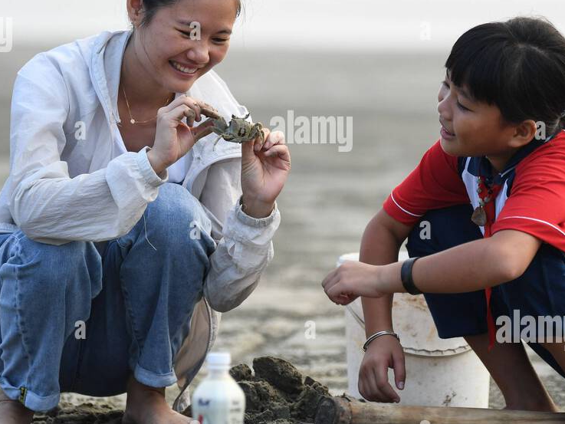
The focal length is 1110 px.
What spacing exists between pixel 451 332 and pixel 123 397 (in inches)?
63.8

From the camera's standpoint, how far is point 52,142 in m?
3.33

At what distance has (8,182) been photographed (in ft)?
10.8

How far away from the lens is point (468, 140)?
3121 mm

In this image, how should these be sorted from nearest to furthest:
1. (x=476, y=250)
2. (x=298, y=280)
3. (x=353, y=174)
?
(x=476, y=250) → (x=298, y=280) → (x=353, y=174)

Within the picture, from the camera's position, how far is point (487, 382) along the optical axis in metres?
4.05

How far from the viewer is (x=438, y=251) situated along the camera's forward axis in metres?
3.31

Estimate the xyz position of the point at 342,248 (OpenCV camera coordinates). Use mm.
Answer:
(389, 239, 7219)

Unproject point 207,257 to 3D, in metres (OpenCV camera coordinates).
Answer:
(-0.23, 0.14, 3.42)

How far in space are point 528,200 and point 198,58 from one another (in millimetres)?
1100

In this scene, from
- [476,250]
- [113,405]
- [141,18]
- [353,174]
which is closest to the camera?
[476,250]

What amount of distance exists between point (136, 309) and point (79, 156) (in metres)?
0.52

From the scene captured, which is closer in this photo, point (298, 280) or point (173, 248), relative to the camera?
point (173, 248)

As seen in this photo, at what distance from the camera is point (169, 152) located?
3.15 metres

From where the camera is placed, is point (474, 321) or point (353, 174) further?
point (353, 174)

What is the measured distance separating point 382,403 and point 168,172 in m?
1.02

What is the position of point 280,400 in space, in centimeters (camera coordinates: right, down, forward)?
(-1, 63, 373)

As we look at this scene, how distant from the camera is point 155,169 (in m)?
3.14

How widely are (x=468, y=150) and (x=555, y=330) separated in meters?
0.56

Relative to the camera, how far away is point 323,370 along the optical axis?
475cm

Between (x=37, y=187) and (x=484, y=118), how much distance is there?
1.28 meters

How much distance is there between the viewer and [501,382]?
3.48 metres
